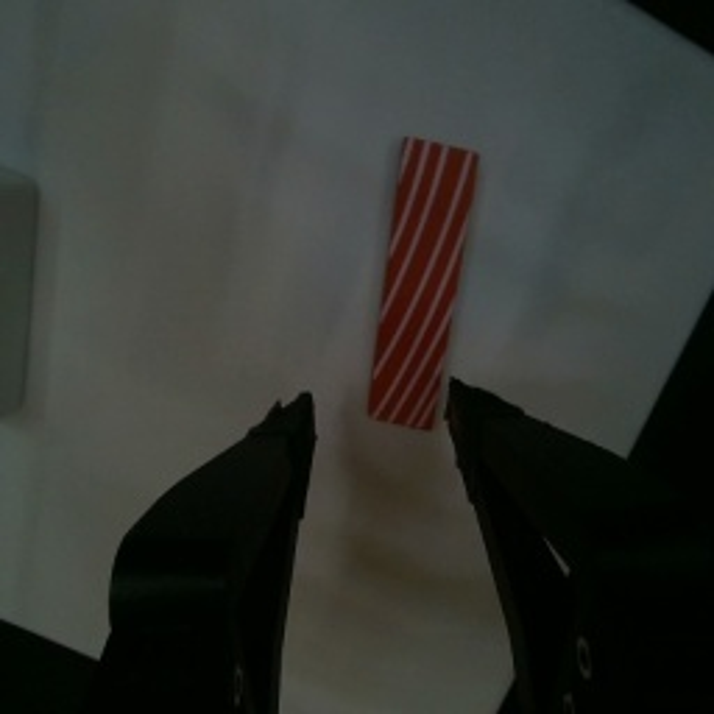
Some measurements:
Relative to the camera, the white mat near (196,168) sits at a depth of 15.4 centimeters.
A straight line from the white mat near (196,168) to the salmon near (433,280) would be 8.8 centimeters long.
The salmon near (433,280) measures 2.4 centimeters across.
